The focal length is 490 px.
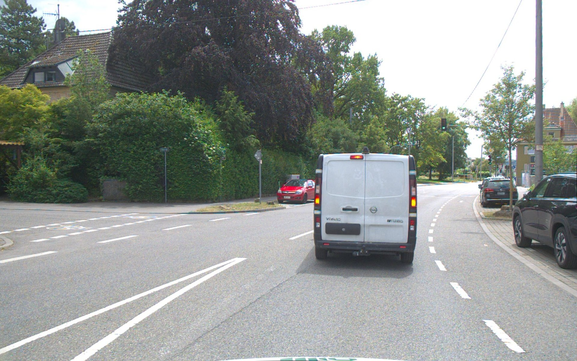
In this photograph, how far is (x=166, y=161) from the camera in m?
25.8

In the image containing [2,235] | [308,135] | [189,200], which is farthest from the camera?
[308,135]

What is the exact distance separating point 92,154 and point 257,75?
1378 centimetres

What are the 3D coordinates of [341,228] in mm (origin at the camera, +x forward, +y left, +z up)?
(8427, -842, -838)

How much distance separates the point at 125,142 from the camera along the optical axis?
2525 cm

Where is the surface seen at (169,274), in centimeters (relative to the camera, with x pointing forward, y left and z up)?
(757, 193, -144)

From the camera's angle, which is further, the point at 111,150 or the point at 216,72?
the point at 216,72

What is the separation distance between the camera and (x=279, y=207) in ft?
79.7

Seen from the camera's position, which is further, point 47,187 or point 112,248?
point 47,187

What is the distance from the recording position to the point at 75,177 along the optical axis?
2778 cm

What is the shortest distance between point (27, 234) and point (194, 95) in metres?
19.5

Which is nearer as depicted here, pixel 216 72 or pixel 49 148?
pixel 49 148

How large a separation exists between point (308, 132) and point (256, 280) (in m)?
39.5

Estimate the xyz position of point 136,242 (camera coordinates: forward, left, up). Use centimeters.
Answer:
(1217, 392, -154)

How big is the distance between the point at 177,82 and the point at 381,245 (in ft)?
88.5

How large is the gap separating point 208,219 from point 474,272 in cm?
1219

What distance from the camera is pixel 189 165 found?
86.3ft

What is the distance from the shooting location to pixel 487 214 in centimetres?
1966

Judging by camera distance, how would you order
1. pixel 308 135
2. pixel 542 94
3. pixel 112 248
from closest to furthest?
pixel 112 248
pixel 542 94
pixel 308 135

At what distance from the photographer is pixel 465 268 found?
28.1 feet

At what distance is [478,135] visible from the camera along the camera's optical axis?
21057mm

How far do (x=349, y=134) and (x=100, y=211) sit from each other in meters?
31.1

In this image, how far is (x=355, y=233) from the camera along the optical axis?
27.5ft
